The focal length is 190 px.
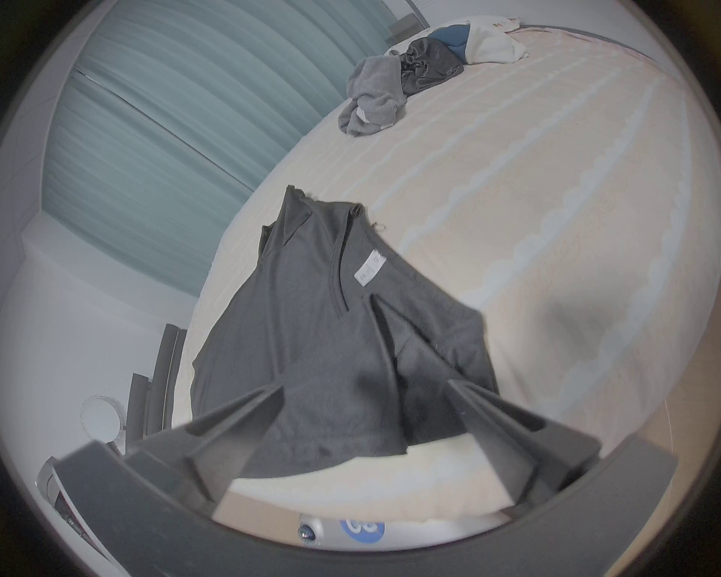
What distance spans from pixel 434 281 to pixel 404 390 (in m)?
0.079

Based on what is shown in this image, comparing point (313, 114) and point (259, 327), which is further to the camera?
point (313, 114)

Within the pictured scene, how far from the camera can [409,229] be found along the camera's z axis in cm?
17.1

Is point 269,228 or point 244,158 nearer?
point 269,228

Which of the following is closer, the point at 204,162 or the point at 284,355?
the point at 284,355

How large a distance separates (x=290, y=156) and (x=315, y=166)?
0.619 m

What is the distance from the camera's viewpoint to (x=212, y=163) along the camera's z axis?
1.054 m

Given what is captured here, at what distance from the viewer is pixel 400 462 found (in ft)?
0.331

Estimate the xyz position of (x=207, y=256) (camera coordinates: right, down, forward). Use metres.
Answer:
(-1.514, -0.322, 1.616)

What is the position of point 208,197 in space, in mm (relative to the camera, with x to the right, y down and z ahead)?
(-1200, -726, 1213)

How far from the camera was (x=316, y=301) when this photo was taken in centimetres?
20.9

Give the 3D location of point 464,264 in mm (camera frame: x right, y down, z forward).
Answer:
(74, -17, 127)

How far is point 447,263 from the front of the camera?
13.6 centimetres

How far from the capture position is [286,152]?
118.5 centimetres

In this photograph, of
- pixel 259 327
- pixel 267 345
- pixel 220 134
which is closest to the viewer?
pixel 267 345

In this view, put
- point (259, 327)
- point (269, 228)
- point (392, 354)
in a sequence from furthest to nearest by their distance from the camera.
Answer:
point (269, 228), point (259, 327), point (392, 354)

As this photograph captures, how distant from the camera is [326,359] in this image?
16.4cm

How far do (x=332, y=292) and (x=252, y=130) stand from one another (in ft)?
5.050

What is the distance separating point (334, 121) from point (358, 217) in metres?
0.713

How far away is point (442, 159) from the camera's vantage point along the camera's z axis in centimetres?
18.1

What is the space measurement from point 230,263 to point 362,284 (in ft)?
2.123

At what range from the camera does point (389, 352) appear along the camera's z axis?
134 millimetres

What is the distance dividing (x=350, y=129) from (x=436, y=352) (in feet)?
1.442
